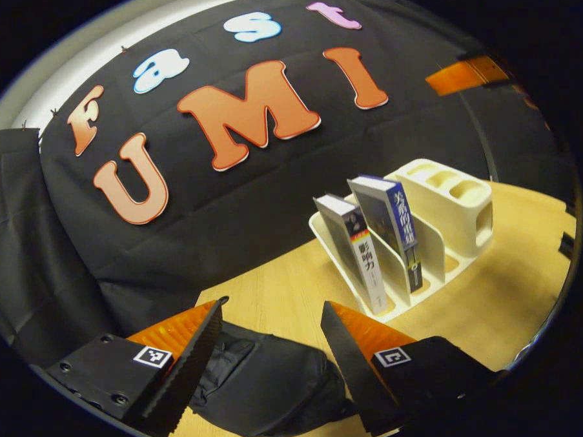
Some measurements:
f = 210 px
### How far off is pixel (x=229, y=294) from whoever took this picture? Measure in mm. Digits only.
685

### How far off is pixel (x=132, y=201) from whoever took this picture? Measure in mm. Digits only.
603

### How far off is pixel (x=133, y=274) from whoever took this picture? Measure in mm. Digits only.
708

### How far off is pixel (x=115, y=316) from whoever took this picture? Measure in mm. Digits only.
610

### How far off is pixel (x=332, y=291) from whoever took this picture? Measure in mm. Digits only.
476

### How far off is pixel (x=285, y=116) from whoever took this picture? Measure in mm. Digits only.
571

